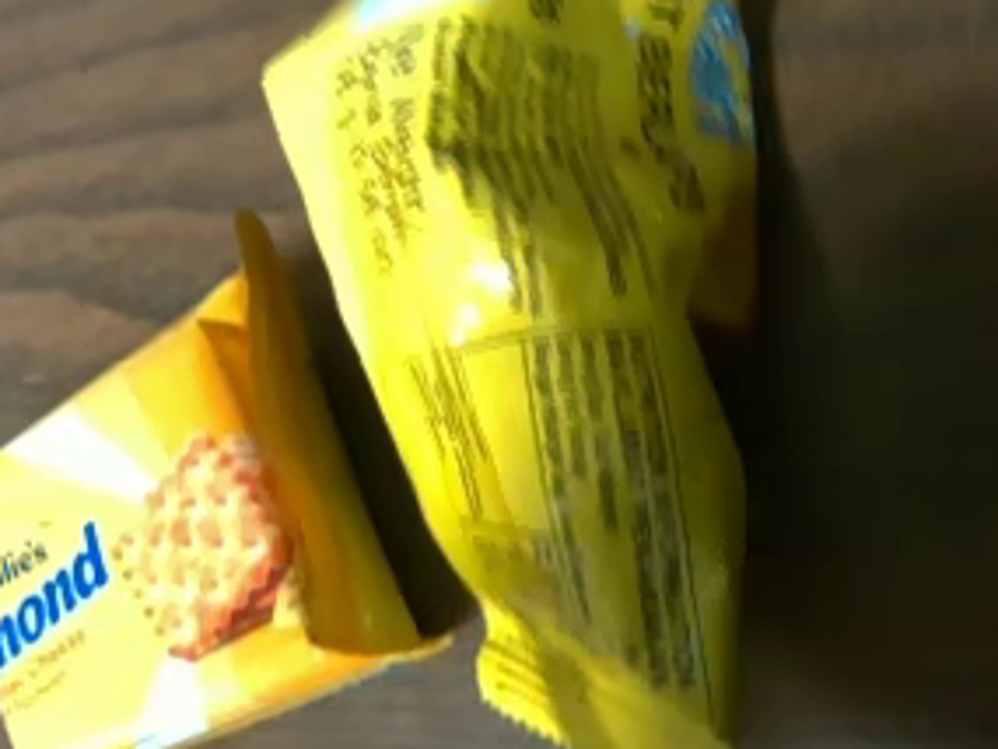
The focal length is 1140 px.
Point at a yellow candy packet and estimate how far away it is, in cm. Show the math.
Pixel: (166, 565)
Edges: (77, 396), (273, 711)
Apparent size = √((273 - 77)² + (711 - 396)²) = 371 px
True size ≈ 5.0 cm
Depth = focal length × true size / apparent size = 1140 × 5.0 / 371 = 15.4 cm
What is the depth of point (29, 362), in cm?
19.1
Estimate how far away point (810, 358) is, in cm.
13.1
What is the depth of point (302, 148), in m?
0.126
